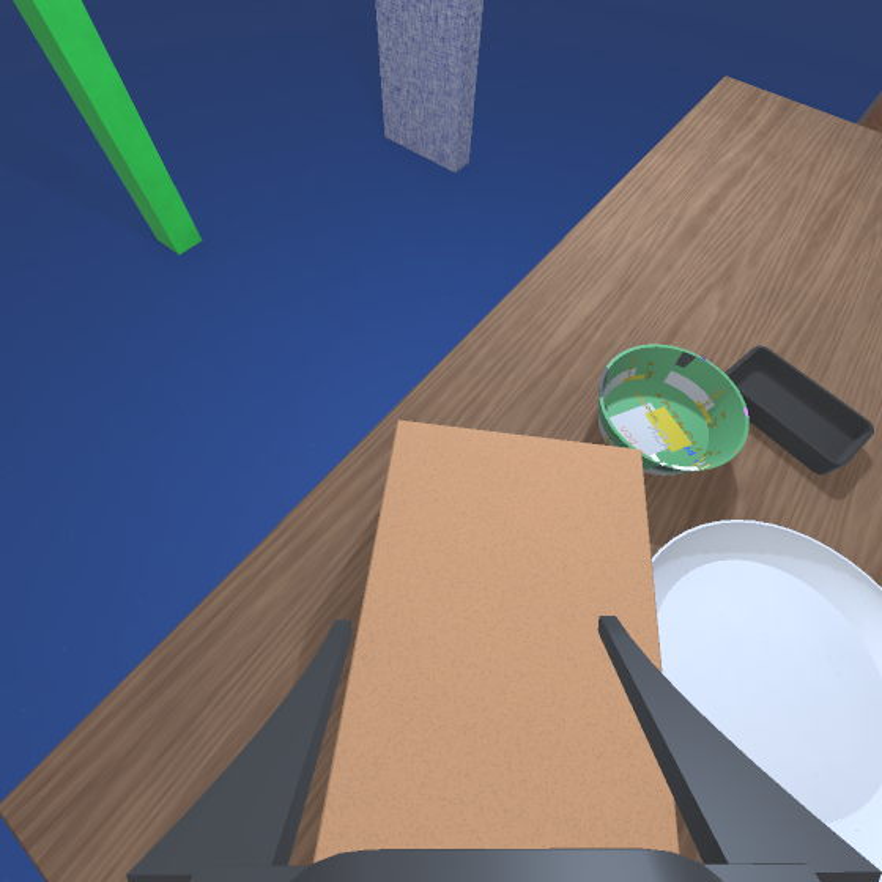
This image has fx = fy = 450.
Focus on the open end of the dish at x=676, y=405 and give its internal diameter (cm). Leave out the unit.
9.2

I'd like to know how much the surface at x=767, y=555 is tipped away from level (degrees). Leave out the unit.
29

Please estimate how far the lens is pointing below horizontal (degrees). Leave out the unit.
62

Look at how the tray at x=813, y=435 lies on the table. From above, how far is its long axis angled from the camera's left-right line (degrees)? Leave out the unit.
51

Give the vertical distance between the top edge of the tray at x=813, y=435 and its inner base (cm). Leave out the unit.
1.4

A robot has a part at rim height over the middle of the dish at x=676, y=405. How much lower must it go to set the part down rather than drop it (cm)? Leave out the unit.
2.6

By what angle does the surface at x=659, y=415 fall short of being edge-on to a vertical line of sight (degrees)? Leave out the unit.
90

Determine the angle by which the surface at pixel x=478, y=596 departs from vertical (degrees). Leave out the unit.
90

